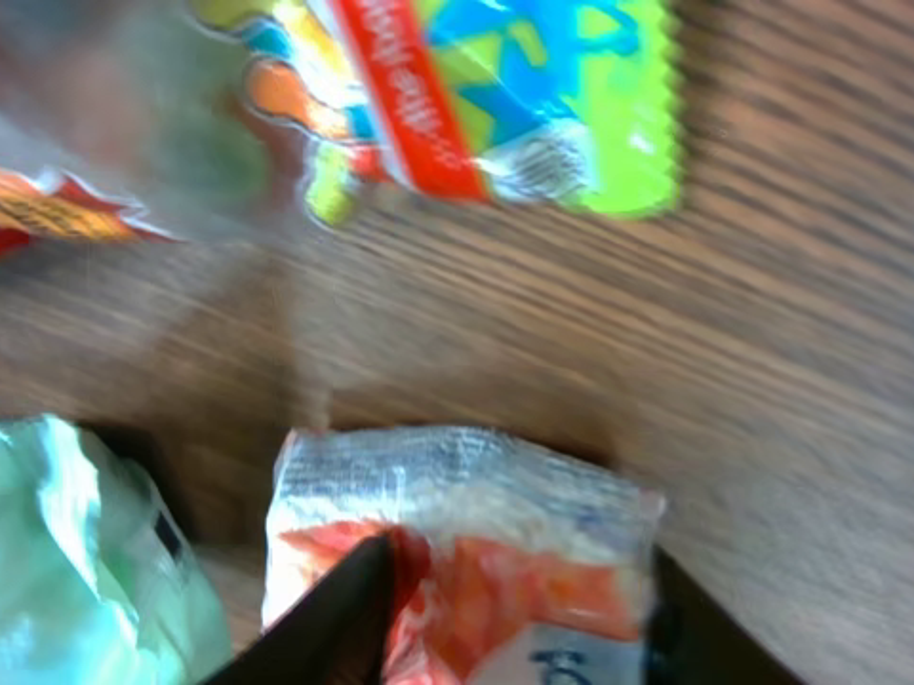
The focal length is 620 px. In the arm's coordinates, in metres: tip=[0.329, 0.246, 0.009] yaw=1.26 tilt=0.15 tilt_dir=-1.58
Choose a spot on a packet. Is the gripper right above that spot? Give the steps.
Packet: at (518, 526)
Spot straight below the gripper: (509, 566)
Offset right in the picture ≈ 0.001 m
Offset up in the picture ≈ 0.007 m
Picture right, in the arm's axes = (cos(yaw), sin(yaw)) = (cos(1.26), sin(1.26)) = (0.306, 0.952)
Picture up, in the arm's axes = (-sin(yaw), cos(yaw)) = (-0.952, 0.306)
Move = offset right × picture right + offset up × picture up = 0.001 × (0.306, 0.952) + 0.007 × (-0.952, 0.306) = (-0.006, 0.003) m
Target = tip + move = (0.329, 0.246) + (-0.006, 0.003) = (0.323, 0.249) m
Length of the move = √((-0.006)² + 0.003²) = 0.007 m
Lined up (within 0.02 m)? 0.007 < 0.02, so yes
